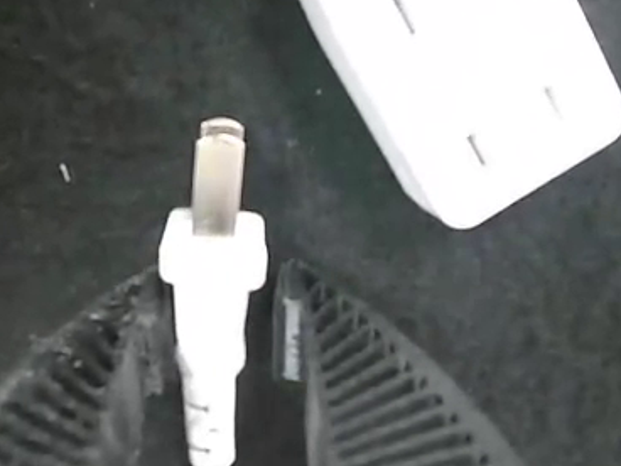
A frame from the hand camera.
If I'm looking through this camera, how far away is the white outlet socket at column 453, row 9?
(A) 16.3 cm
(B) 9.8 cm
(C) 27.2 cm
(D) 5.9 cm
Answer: B
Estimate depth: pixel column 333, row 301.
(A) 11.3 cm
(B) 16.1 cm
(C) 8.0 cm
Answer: A
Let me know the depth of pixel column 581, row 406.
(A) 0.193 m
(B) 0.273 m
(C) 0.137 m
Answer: C
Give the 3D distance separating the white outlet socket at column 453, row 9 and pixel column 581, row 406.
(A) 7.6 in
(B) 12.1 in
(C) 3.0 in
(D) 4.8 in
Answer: C
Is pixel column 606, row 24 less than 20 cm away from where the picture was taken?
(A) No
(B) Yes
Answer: B
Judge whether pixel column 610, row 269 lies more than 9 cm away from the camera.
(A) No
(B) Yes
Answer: B
